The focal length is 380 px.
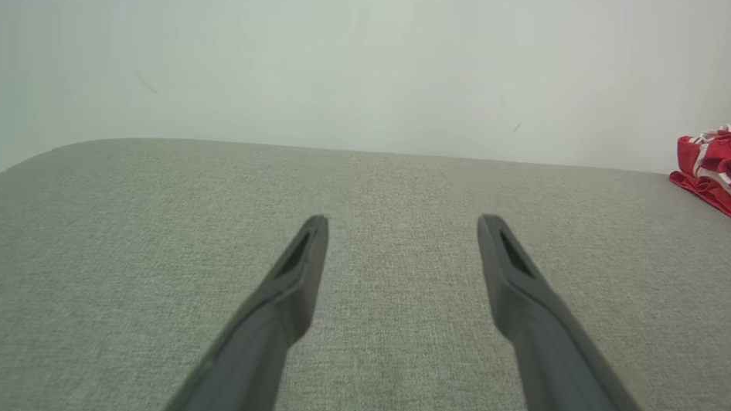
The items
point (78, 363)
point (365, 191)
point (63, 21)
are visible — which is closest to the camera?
point (78, 363)

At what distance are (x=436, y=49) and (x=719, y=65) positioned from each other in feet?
1.55

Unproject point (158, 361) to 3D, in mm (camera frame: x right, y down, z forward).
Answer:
(-101, 76, 190)

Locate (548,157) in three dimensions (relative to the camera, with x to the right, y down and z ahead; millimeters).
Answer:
(312, -82, 616)

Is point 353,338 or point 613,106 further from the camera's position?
point 613,106

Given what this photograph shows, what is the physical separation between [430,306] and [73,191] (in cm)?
30.3

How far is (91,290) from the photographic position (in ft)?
0.74

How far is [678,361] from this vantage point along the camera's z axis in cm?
20.1

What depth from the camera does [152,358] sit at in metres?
0.19

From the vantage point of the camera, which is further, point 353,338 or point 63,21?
point 63,21

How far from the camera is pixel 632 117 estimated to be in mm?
580

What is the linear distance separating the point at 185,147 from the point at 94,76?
0.26m

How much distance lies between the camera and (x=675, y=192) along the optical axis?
1.319 feet

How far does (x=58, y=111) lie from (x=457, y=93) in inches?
23.06

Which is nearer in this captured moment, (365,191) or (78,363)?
(78,363)

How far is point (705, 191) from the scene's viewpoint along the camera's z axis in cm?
38.7

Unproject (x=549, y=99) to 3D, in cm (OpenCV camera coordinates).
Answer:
(29.0, -16.7, 56.3)

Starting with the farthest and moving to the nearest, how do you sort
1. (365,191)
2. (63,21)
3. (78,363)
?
(63,21) → (365,191) → (78,363)

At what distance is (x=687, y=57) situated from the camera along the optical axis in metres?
0.53

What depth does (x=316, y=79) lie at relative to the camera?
0.54m

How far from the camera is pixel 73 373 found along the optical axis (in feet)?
0.60

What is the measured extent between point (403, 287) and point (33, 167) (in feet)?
1.23

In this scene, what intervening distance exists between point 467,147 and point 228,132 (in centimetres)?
37.5
